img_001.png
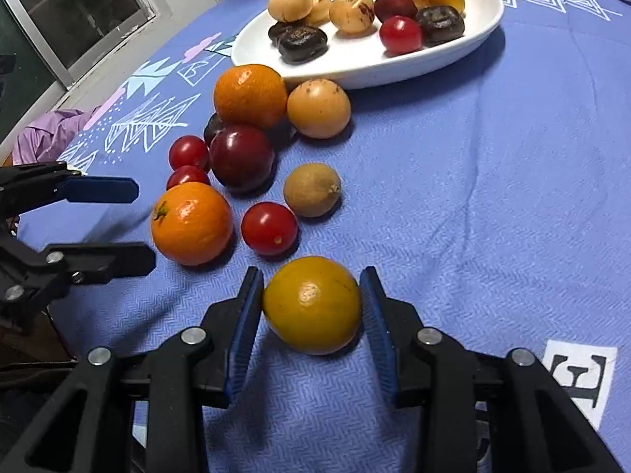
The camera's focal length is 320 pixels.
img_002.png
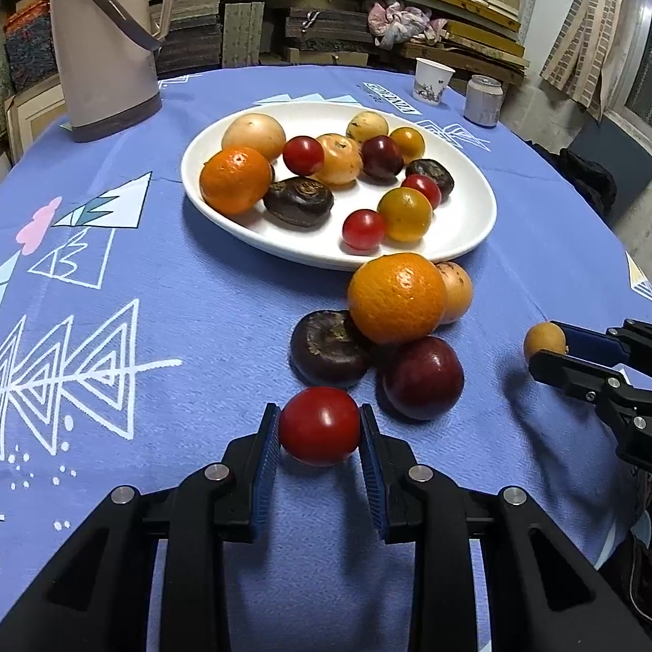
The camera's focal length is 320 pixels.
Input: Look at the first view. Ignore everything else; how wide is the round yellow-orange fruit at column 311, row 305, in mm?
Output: Close to 33 mm.
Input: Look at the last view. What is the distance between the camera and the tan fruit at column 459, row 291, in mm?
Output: That's 160 mm.
